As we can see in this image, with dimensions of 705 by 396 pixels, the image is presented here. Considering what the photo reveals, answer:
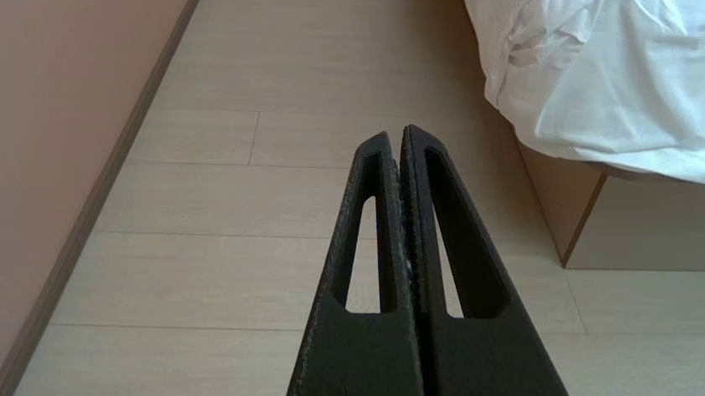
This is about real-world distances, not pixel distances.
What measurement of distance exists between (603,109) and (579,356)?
399 millimetres

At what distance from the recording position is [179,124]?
1.234 meters

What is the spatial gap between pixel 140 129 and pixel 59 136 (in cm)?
33.0

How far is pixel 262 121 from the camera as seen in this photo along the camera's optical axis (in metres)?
1.256

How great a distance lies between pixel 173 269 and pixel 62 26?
44.4 centimetres

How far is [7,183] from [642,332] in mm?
993

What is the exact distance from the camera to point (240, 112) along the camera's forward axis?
1278 millimetres

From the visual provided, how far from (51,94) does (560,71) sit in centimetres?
75.6

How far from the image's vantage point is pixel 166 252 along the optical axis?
0.976 m

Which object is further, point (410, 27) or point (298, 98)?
point (410, 27)

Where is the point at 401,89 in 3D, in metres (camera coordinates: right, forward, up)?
(0.125, 1.389, 0.280)

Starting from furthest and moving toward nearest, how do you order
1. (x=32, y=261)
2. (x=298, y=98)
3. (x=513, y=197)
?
(x=298, y=98) → (x=513, y=197) → (x=32, y=261)

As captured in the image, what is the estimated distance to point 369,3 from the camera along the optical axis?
1750mm

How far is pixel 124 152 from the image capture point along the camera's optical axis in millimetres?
1139

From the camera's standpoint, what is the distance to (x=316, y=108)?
51.44 inches

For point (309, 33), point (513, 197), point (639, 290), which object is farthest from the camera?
point (309, 33)

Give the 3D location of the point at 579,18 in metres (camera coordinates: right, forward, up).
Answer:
(0.267, 0.630, 0.212)

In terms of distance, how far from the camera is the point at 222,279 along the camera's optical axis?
3.101 ft

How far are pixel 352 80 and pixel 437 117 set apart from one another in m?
0.254

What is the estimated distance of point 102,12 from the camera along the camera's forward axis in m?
1.015

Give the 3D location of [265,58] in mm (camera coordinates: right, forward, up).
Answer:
(-236, 1464, 383)

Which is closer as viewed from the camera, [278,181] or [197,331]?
[197,331]

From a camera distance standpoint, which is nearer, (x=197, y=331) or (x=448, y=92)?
(x=197, y=331)
